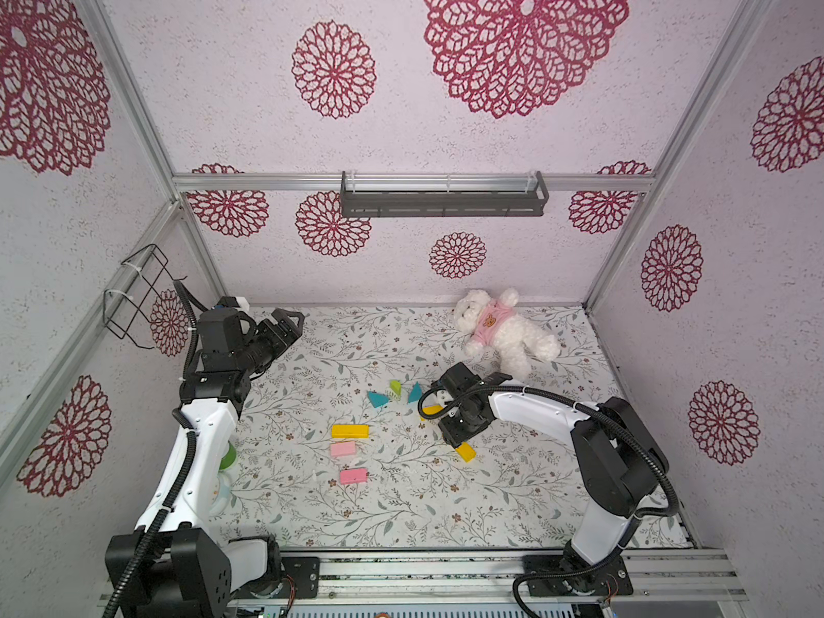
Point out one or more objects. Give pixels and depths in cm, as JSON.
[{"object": "teal triangle block", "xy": [378, 400], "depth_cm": 102.2}, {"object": "yellow block", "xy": [340, 431], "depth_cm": 95.5}, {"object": "hot pink block", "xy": [360, 476], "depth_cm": 88.0}]
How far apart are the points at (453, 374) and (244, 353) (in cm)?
39.2
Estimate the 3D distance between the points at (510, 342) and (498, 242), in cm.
29.6
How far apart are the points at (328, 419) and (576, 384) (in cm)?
67.6
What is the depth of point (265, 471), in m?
0.90
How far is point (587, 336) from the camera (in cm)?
116.1
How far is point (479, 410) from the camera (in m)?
0.68
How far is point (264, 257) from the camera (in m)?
1.14
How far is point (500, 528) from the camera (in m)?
0.82
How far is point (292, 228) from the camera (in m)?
1.06
